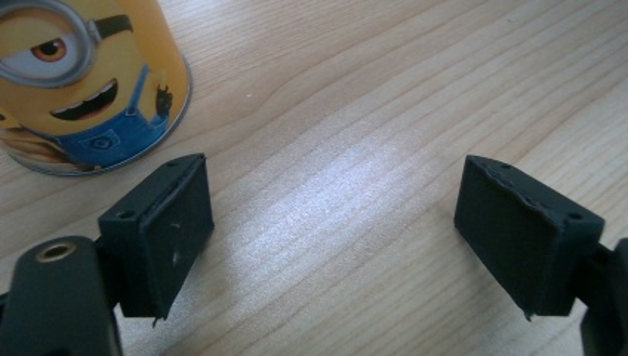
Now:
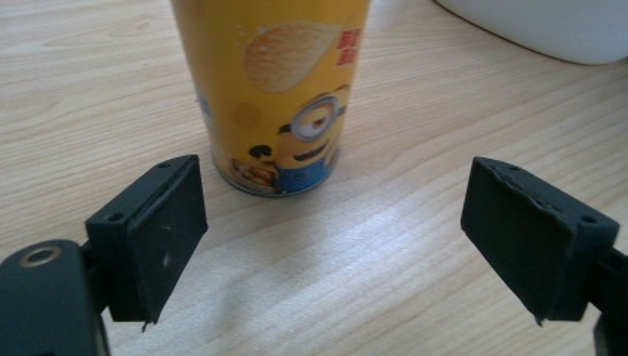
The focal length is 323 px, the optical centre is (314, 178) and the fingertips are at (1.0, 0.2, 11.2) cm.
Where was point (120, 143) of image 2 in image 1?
out of view
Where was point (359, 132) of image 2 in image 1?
[224, 64]
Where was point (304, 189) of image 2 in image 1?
[130, 158]
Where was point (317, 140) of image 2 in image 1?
[79, 81]
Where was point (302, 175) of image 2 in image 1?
[107, 140]
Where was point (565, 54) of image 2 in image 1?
out of view
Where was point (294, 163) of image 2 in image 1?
[67, 125]
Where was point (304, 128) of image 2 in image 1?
[16, 62]
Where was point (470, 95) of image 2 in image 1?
out of view
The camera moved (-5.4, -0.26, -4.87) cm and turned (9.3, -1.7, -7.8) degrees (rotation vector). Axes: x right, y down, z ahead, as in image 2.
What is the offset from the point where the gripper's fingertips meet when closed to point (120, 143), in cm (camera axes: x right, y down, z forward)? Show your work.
In image 1: out of view, so can't triangulate
Estimated depth: about 17.0 cm
Right of the camera = (x - centre x) * depth / focal length = (120 - 314) * 17.0 / 323 = -10.2 cm
Down from the camera = (y - centre y) * depth / focal length = (143 - 178) * 17.0 / 323 = -1.8 cm
Offset = (right, down, depth) - fingertips = (-10.2, -1.8, 17.0) - (1.0, 0.2, 11.2) = (-11.2, -2.0, 5.8) cm
Between the fingers? no
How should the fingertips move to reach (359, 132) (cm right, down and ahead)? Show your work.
In image 1: (224, 64)
Lens distortion: small
Without the rotation = (224, 64) rotated by (-9.3, 1.7, 7.8) degrees = (250, 111)
Parallax in x = 250 - 359 = -109 px
Pixels from centre = 250 - 314 = -64 px
Depth = (focal length * move right - pixels from centre * move ahead) / parallax = (323 * (-5.4) - (-64) * (-4.87)) / (-109) = (-1744.2 - 311.68) / (-109) = -2055.88 / (-109) = 18.9 cm
Right of the camera = (x - centre x) * depth / focal length = (359 - 314) * 18.9 / 323 = 2.6 cm
Down from the camera = (y - centre y) * depth / focal length = (132 - 178) * 18.9 / 323 = -2.7 cm
Offset = (right, down, depth) - fingertips = (2.6, -2.7, 18.9) - (1.0, 0.2, 11.2) = (1.6, -2.9, 7.7) cm
Between the fingers? no
